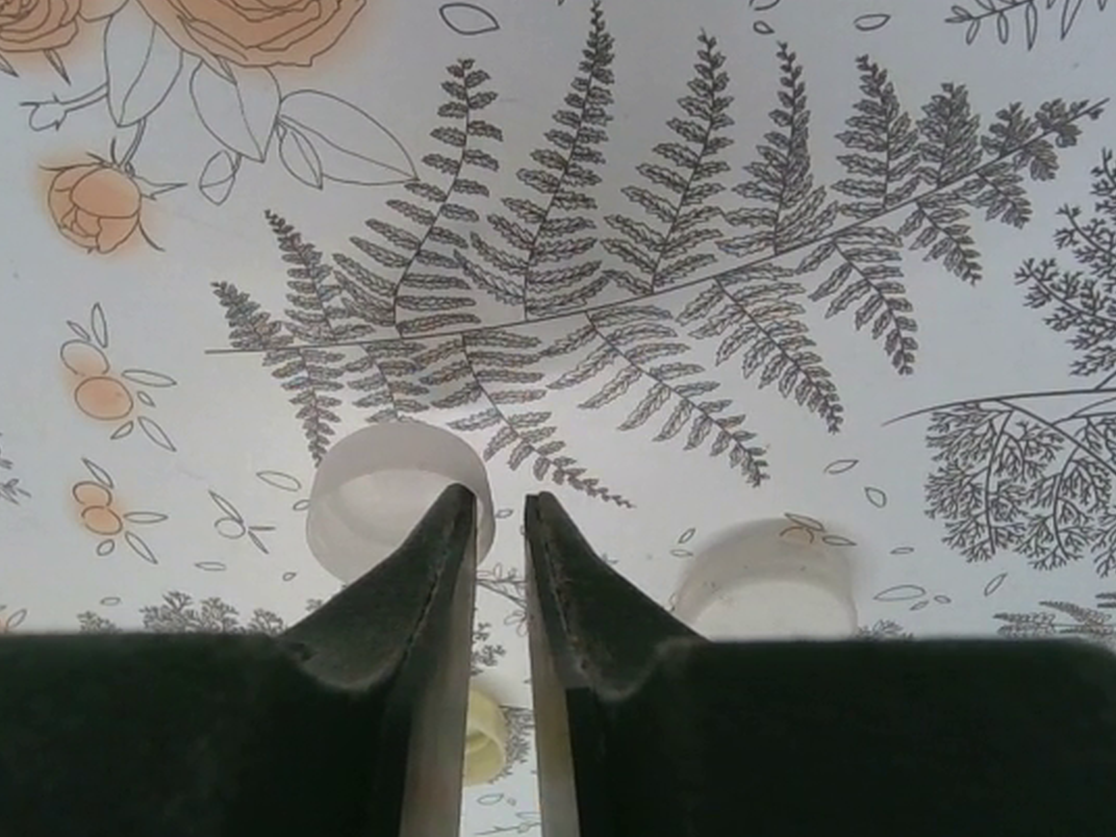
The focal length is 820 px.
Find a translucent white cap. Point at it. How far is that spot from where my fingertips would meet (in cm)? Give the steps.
Where the fingertips would meet: pixel (498, 504), depth ≈ 14.9 cm
Translucent white cap: pixel (769, 579), depth ≈ 17.9 cm
Ahead = object depth - fingertip depth = 17.9 - 14.9 = 3.0 cm
Right of the fingertips ≈ 5.9 cm
Down from the fingertips ≈ 2.1 cm
Distance = sqrt(ahead^2 + right^2 + down^2) = sqrt(3.0^2 + 5.9^2 + 2.1^2) = 6.9 cm
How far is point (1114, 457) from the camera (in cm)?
16.9
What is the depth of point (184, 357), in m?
0.169
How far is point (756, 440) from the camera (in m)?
0.172
